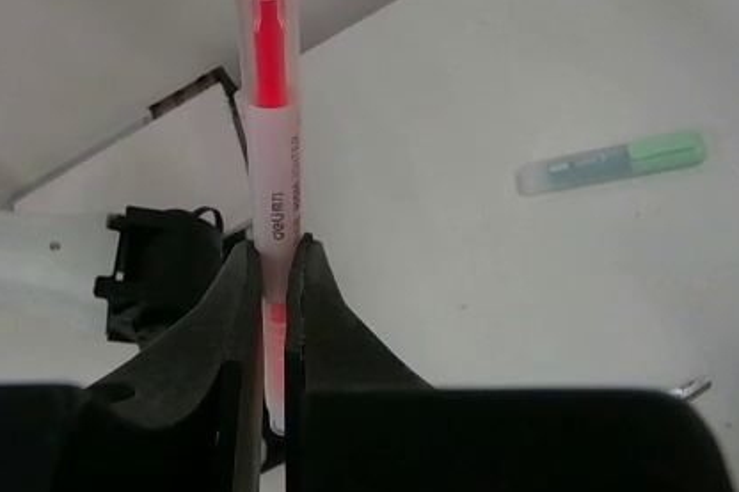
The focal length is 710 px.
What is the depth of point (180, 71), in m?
0.742
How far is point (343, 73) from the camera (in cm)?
66.3
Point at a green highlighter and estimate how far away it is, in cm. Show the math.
Pixel: (658, 153)
Edge pixels: (518, 180), (705, 145)
Size in pixels = sqrt((705 - 518)^2 + (180 - 145)^2) = 190 px
Actual size ≈ 12.1 cm
Depth = focal length * actual size / size in pixels = 710 * 12.1 / 190 = 45.2 cm
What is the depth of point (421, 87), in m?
0.606
